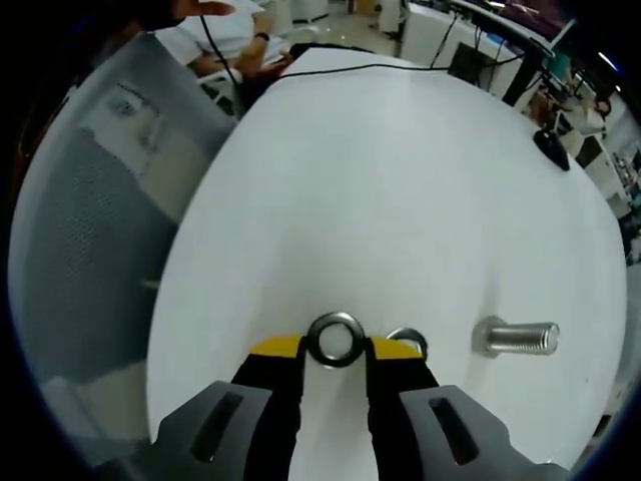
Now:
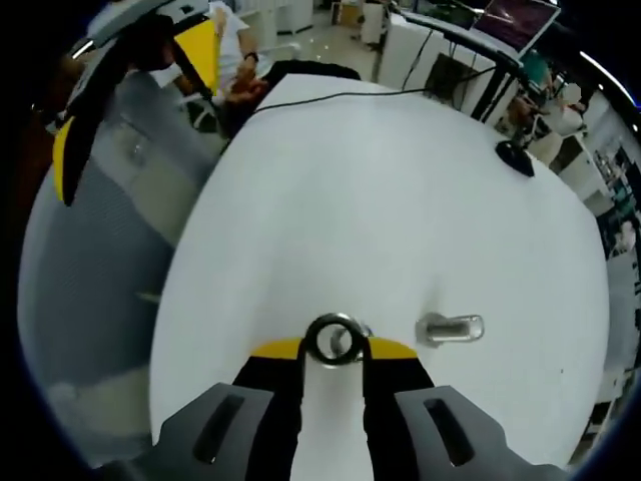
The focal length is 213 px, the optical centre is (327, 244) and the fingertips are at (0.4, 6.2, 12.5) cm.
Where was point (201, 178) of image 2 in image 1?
[214, 153]
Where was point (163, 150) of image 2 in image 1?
[173, 122]
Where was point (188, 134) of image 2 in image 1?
[202, 102]
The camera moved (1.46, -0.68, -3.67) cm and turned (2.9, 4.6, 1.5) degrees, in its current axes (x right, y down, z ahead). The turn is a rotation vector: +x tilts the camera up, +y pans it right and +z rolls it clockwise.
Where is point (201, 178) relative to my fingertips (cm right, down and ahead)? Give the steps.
Same point in image 1: (214, 153)
Lens distortion: too large to triangulate
Depth by eye: about 23.5 cm
Right of the camera: about -16.5 cm
Down from the camera: about -8.7 cm
From the fingertips = (right, down, depth) - fingertips = (-16.5, -8.7, 23.5) - (0.4, 6.2, 12.5) = (-16.9, -14.9, 11.0) cm
Would closing now pinch that exact spot? no
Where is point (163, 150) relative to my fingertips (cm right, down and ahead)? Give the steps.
Same point in image 1: (173, 122)
Lens distortion: too large to triangulate
Depth by eye: about 17.2 cm
Right of the camera: about -18.8 cm
Down from the camera: about -10.8 cm
From the fingertips = (right, down, depth) - fingertips = (-18.8, -10.8, 17.2) - (0.4, 6.2, 12.5) = (-19.2, -17.0, 4.7) cm
Would closing now pinch that exact spot? no
